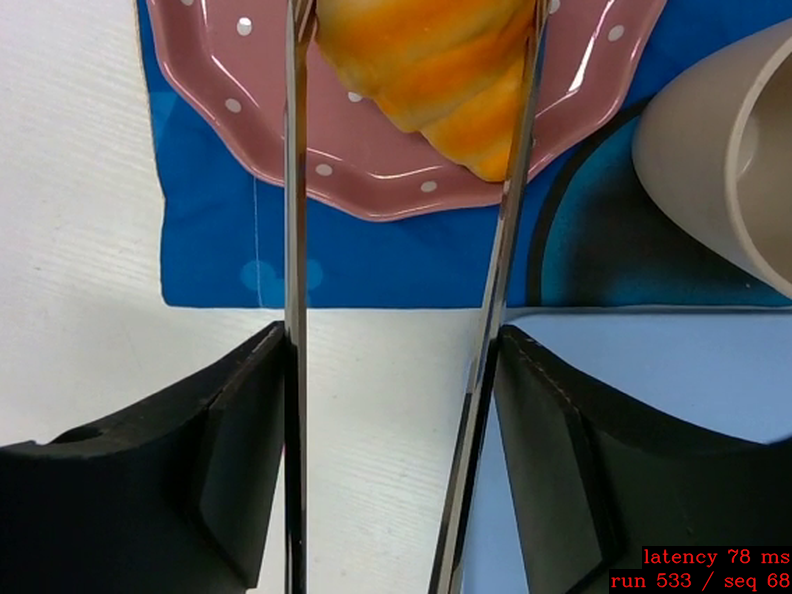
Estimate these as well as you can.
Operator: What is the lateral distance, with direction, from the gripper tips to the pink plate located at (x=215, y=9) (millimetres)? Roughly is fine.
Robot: Left: 70 mm
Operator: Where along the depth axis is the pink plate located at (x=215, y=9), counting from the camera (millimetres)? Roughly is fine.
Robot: 215 mm
